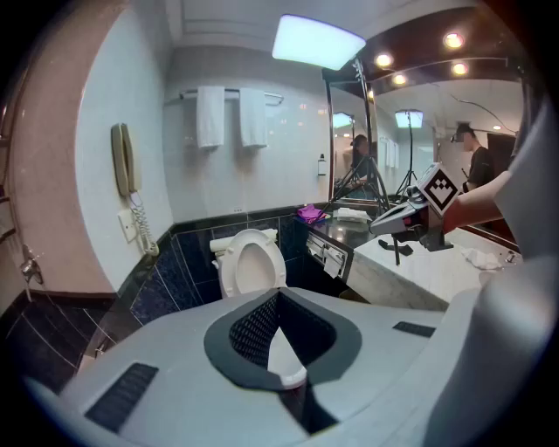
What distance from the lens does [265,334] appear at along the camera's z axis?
0.083 meters

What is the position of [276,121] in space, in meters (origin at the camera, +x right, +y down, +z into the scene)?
(0.003, -0.651, 0.738)

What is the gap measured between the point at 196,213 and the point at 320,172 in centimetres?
87.8

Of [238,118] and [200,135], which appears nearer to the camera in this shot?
[200,135]

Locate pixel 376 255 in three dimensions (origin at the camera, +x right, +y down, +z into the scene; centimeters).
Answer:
(42.3, 14.2, 47.3)

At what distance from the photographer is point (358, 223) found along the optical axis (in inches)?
32.79

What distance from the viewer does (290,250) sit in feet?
3.523

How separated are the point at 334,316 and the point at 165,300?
64.4 cm

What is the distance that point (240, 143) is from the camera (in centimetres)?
70.0

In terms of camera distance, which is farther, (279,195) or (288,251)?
(288,251)

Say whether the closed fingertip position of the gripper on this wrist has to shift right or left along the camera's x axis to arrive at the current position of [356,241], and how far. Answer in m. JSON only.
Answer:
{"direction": "right", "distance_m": 0.400}

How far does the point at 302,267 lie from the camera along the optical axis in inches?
46.97

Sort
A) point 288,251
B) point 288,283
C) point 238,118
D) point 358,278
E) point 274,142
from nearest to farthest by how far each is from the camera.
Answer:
point 358,278 < point 238,118 < point 274,142 < point 288,251 < point 288,283

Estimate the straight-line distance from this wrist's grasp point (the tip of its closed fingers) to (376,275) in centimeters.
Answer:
55.0

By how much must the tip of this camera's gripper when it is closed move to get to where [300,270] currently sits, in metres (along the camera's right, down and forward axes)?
(0.227, 0.404, 1.085)

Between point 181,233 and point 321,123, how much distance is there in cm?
126.3

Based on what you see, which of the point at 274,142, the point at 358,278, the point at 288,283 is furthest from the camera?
the point at 288,283

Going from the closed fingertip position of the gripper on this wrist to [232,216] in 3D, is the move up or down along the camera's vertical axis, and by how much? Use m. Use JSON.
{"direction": "up", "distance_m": 0.085}

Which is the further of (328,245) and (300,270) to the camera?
(300,270)

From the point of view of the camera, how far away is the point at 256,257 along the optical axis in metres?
0.720

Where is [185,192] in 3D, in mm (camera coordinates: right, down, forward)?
(-513, -168, 659)

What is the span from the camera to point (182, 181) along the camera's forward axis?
25.02 inches

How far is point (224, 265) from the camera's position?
2.127ft

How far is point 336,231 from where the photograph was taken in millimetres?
728

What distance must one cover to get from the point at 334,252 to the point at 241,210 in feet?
1.983

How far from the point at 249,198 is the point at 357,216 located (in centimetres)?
74.9

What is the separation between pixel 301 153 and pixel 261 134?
13.71 inches
